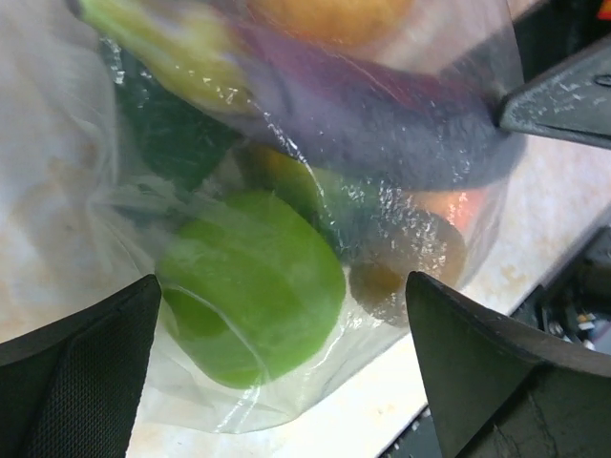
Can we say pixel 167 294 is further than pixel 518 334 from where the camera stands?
Yes

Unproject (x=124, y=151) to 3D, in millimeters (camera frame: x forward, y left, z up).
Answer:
(167, 75, 32)

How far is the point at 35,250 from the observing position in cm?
15.9

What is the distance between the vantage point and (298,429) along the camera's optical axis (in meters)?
0.26

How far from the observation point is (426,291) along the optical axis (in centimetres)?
13.1

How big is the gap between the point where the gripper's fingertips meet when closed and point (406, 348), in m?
0.20

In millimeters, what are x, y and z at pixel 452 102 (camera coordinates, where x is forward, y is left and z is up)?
(158, -55, 48)

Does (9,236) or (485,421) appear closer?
(485,421)

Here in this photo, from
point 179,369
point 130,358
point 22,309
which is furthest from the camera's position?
point 179,369

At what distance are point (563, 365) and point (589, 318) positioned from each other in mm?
516

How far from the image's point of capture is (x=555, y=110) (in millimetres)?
166

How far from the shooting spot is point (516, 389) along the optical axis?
79 mm

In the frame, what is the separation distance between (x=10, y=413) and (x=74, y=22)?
0.16 m

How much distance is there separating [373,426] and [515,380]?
252 millimetres

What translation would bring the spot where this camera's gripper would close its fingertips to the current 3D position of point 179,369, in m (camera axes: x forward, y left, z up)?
(0.054, 0.056, -0.051)

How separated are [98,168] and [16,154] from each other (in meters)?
0.03

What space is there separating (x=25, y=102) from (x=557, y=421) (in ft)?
0.62

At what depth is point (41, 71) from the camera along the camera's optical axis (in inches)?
6.09

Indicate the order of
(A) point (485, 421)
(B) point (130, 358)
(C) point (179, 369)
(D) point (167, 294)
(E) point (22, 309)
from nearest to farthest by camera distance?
(A) point (485, 421)
(B) point (130, 358)
(D) point (167, 294)
(E) point (22, 309)
(C) point (179, 369)

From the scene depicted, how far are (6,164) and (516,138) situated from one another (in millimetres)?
212

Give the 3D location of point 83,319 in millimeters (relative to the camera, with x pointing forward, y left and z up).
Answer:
(95, 53, -21)

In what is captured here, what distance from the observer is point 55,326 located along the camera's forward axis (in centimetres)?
9.0

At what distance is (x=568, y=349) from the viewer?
88 mm

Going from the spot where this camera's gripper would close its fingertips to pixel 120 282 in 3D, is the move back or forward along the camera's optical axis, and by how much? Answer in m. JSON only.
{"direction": "forward", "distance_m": 0.032}

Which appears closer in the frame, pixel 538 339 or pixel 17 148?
pixel 538 339

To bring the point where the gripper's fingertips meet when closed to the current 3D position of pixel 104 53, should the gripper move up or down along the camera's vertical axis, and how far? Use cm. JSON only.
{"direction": "up", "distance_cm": 9.2}

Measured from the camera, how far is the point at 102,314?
3.83 inches
